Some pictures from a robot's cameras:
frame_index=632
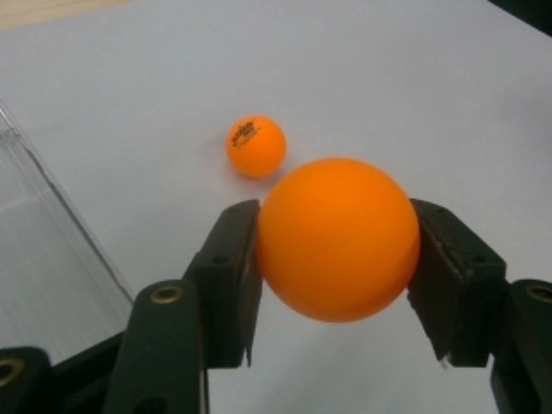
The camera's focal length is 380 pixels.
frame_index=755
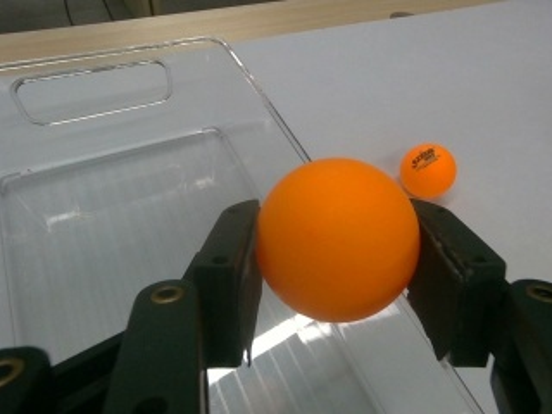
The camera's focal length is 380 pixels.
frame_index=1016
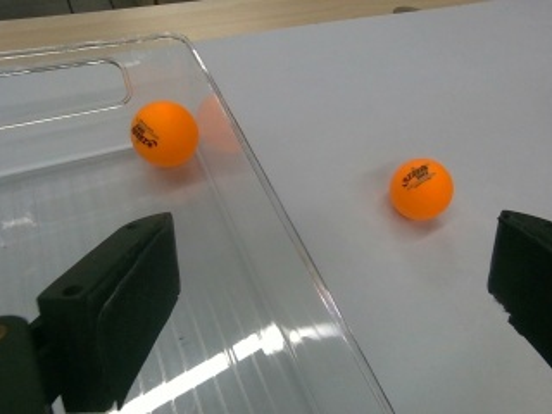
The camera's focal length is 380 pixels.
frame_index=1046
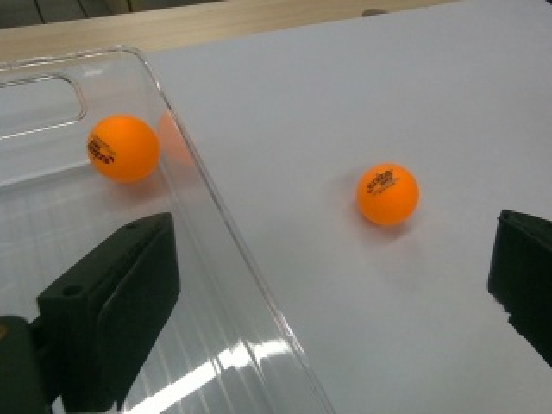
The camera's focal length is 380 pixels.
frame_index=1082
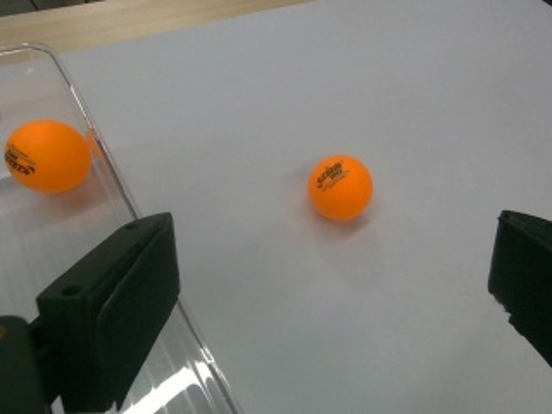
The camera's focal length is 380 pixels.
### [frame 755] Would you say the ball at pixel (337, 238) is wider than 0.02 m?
yes

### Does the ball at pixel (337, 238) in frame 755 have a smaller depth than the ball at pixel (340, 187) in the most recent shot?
yes

